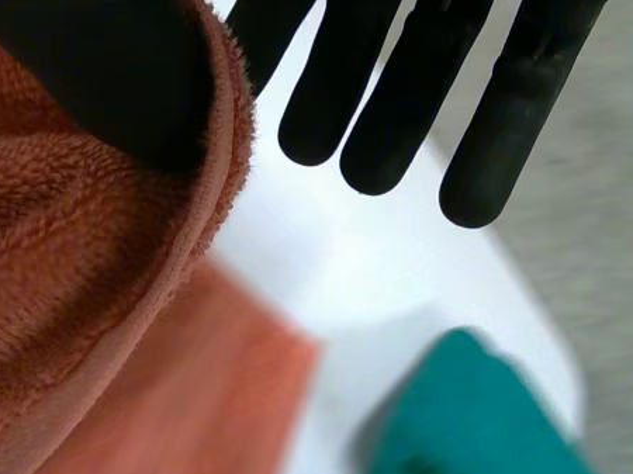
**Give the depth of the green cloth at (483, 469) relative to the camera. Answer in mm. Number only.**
303

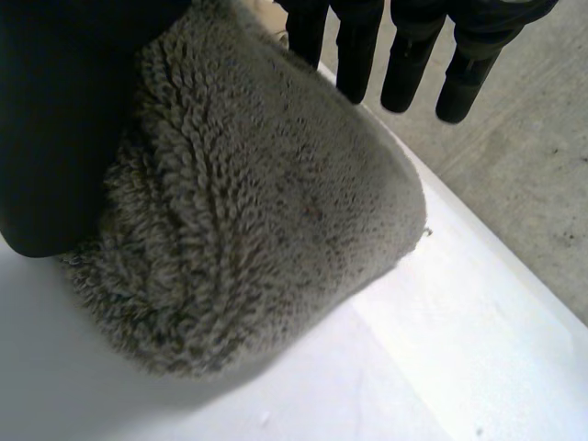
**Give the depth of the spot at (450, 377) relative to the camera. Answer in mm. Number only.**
178

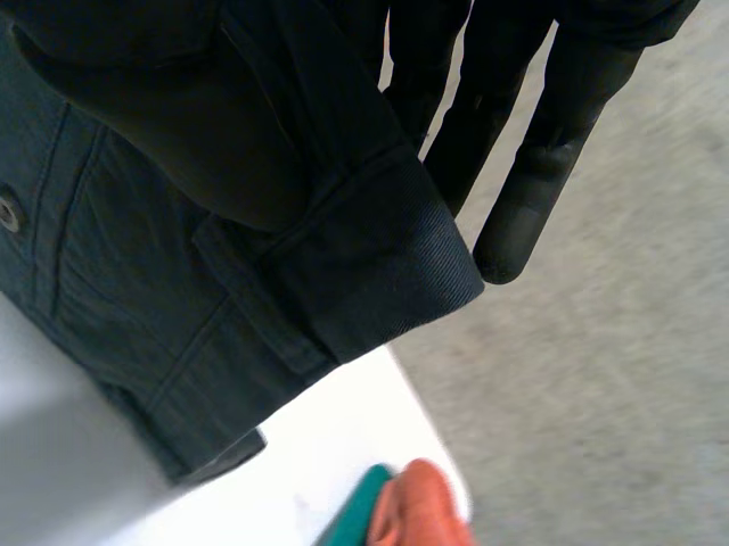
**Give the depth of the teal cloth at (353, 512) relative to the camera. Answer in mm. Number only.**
459

